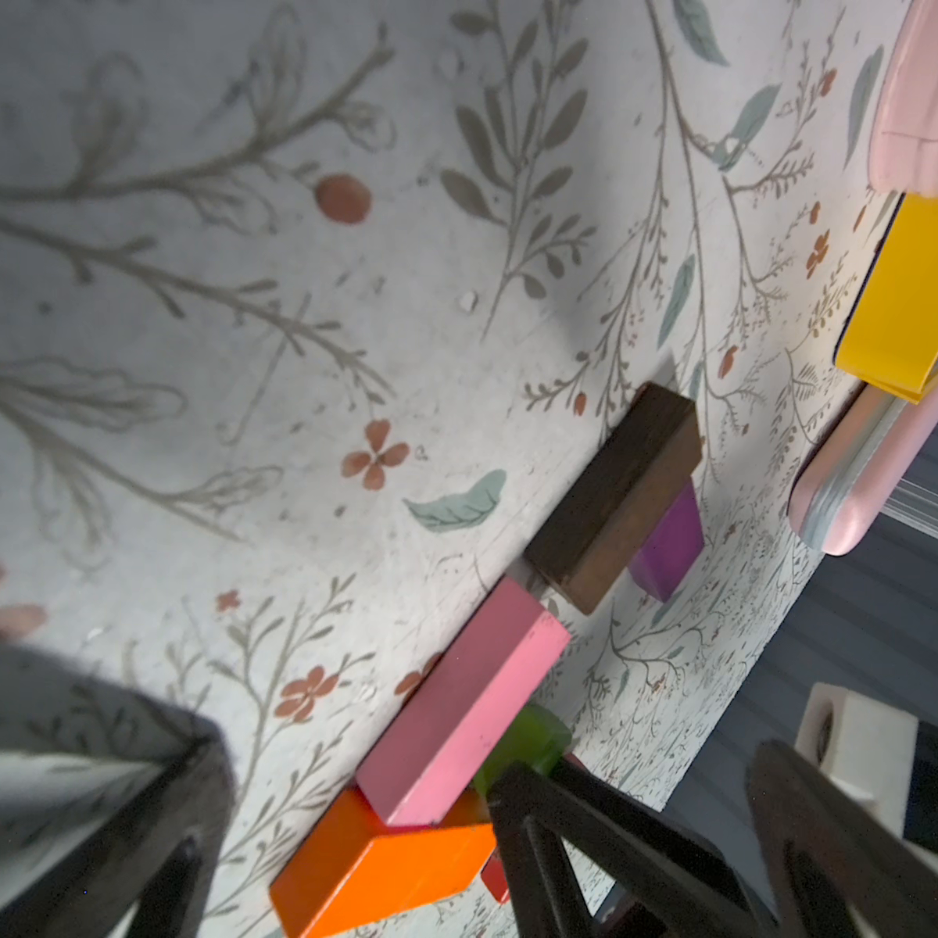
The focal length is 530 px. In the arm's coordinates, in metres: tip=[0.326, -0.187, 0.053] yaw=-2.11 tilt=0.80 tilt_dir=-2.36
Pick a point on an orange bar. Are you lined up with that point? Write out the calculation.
Orange bar: pixel (366, 871)
Going straight down, the gripper lands at: (378, 641)
Error right in the picture ≈ -0.022 m
Error up in the picture ≈ -0.051 m
Picture right, in the arm's axes = (cos(yaw), sin(yaw)) = (cos(-2.11), sin(-2.11)) = (-0.513, -0.858)
Picture up, in the arm's axes = (-sin(yaw), cos(yaw)) = (0.858, -0.513)
Move = error right · picture right + error up · picture up = -0.022 · (-0.513, -0.858) + (-0.051) · (0.858, -0.513) = (-0.032, 0.045) m
New position = tip + move = (0.326, -0.187) + (-0.032, 0.045) = (0.294, -0.142) m
Length of the move = √((-0.032)² + 0.045²) = 0.055 m
Lined up (within 0.02 m)? 0.055 ≥ 0.02, so no
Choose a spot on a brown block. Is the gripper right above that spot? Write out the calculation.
Brown block: pixel (601, 522)
Going straight down, the gripper lands at: (378, 641)
Error right in the picture ≈ 0.059 m
Error up in the picture ≈ 0.004 m
Picture right, in the arm's axes = (cos(yaw), sin(yaw)) = (cos(-2.11), sin(-2.11)) = (-0.513, -0.858)
Picture up, in the arm's axes = (-sin(yaw), cos(yaw)) = (0.858, -0.513)
Move = error right · picture right + error up · picture up = 0.059 · (-0.513, -0.858) + 0.004 · (0.858, -0.513) = (-0.027, -0.053) m
New position = tip + move = (0.326, -0.187) + (-0.027, -0.053) = (0.299, -0.240) m
Length of the move = √((-0.027)² + (-0.053)²) = 0.059 m
Lined up (within 0.02 m)? 0.059 ≥ 0.02, so no
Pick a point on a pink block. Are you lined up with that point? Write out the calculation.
Pink block: pixel (424, 760)
Going straight down, the gripper lands at: (378, 641)
Error right in the picture ≈ -0.001 m
Error up in the picture ≈ -0.031 m
Picture right, in the arm's axes = (cos(yaw), sin(yaw)) = (cos(-2.11), sin(-2.11)) = (-0.513, -0.858)
Picture up, in the arm's axes = (-sin(yaw), cos(yaw)) = (0.858, -0.513)
Move = error right · picture right + error up · picture up = -0.001 · (-0.513, -0.858) + (-0.031) · (0.858, -0.513) = (-0.026, 0.017) m
New position = tip + move = (0.326, -0.187) + (-0.026, 0.017) = (0.300, -0.170) m
Length of the move = √((-0.026)² + 0.017²) = 0.031 m
Lined up (within 0.02 m)? 0.031 ≥ 0.02, so no
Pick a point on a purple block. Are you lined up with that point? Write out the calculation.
Purple block: pixel (674, 545)
Going straight down, the gripper lands at: (378, 641)
Error right in the picture ≈ 0.105 m
Error up in the picture ≈ -0.034 m (as if seen from straight overhead; perspective puts the point's pixel above the landing spot)
Picture right, in the arm's axes = (cos(yaw), sin(yaw)) = (cos(-2.11), sin(-2.11)) = (-0.513, -0.858)
Picture up, in the arm's axes = (-sin(yaw), cos(yaw)) = (0.858, -0.513)
Move = error right · picture right + error up · picture up = 0.105 · (-0.513, -0.858) + (-0.034) · (0.858, -0.513) = (-0.083, -0.073) m
New position = tip + move = (0.326, -0.187) + (-0.083, -0.073) = (0.243, -0.260) m
Length of the move = √((-0.083)² + (-0.073)²) = 0.111 m
Lined up (within 0.02 m)? 0.111 ≥ 0.02, so no
